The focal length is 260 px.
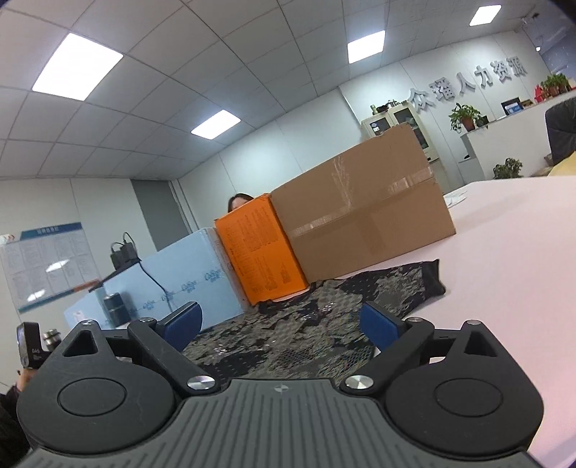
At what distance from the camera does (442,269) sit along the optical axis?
41.3 centimetres

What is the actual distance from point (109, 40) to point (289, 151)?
10.839ft

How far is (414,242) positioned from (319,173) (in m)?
0.288

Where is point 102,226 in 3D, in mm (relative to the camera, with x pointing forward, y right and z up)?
(2969, -2310, 156)

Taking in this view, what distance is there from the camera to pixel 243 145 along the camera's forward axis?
14.497ft

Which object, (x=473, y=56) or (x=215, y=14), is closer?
(x=215, y=14)

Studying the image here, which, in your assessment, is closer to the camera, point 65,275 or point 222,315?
point 222,315

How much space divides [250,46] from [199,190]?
303.8cm

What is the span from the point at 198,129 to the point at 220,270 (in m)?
3.242

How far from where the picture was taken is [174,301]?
77.6cm

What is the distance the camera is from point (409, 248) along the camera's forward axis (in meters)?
0.590

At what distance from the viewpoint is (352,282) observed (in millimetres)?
582

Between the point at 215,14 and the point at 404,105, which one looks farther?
the point at 404,105

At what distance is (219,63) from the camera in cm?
217.7

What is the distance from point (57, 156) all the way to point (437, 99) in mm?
5353

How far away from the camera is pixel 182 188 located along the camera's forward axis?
481.9 cm

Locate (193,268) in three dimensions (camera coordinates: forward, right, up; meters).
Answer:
(0.765, -0.252, -0.090)

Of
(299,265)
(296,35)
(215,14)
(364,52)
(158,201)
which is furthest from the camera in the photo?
(158,201)

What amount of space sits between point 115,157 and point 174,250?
3004mm

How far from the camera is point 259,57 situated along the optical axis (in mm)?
2328

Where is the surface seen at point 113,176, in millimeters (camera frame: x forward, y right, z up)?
(3363, -2434, 912)

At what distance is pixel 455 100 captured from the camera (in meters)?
3.273

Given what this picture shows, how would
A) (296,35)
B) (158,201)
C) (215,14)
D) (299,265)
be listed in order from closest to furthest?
1. (299,265)
2. (215,14)
3. (296,35)
4. (158,201)
